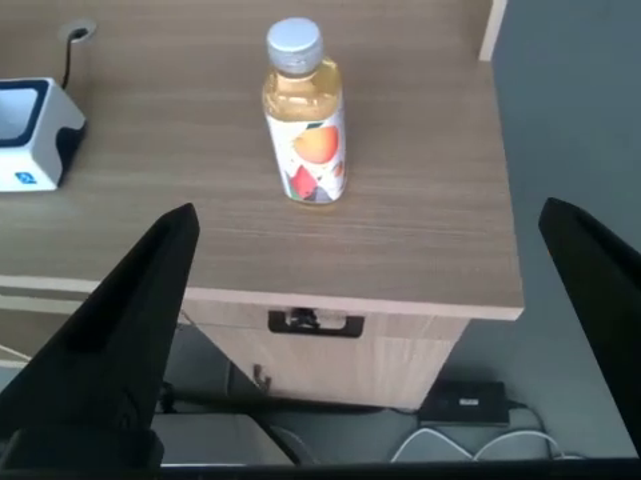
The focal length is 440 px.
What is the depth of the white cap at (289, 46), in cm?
31.2
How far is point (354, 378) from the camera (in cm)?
73.3
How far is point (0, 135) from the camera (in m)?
0.458
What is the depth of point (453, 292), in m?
0.408
